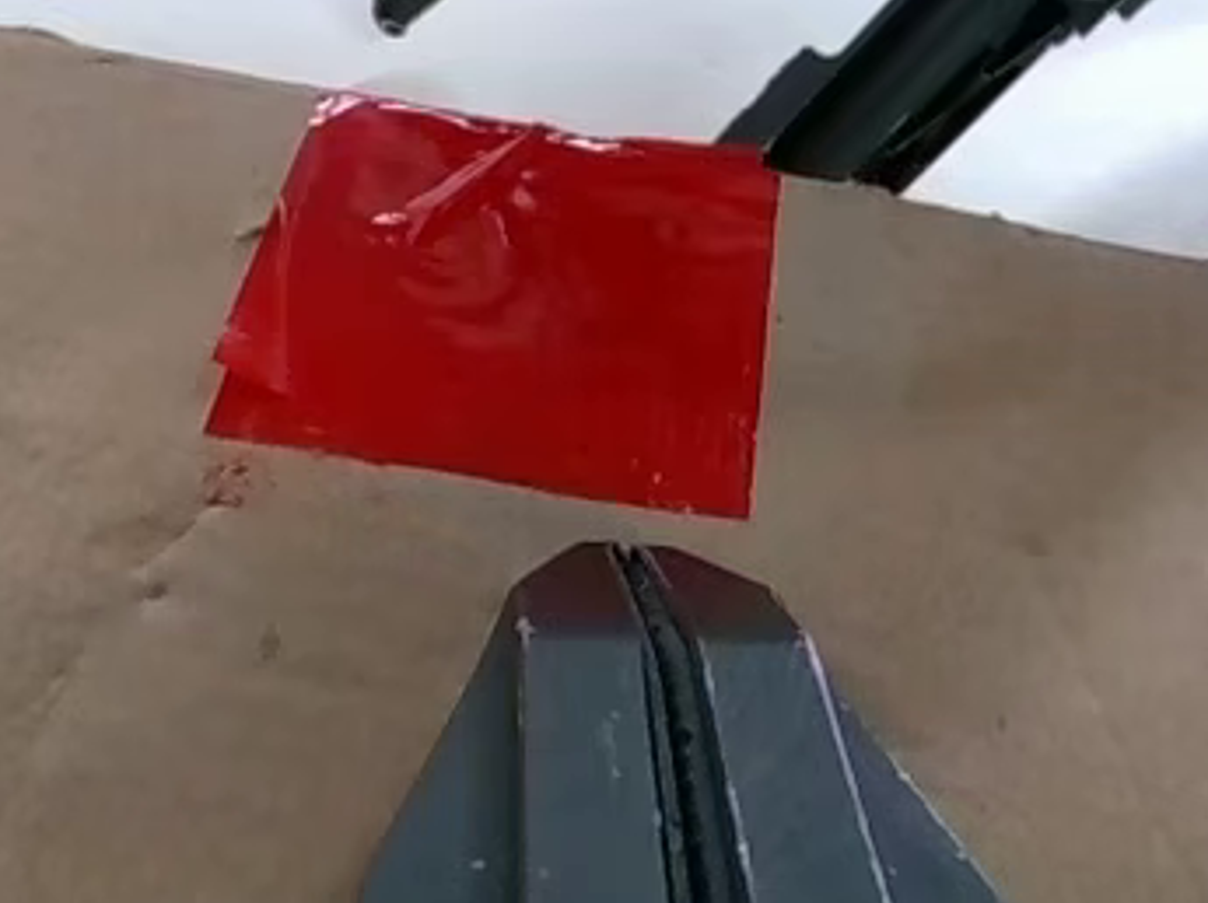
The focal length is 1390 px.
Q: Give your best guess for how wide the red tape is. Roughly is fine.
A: 44mm.
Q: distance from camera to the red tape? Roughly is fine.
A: 118mm.
